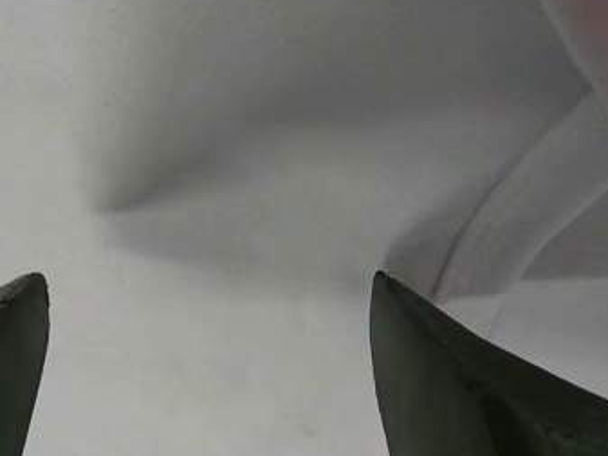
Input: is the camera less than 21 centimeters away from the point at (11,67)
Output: yes
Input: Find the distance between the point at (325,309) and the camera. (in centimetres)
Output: about 16.7 centimeters
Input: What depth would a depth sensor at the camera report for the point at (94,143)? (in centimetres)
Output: about 14.5 centimeters
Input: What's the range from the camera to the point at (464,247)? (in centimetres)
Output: about 14.7 centimeters
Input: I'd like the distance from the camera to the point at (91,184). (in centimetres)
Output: about 15.4 centimeters
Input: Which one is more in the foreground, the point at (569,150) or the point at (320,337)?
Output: the point at (569,150)
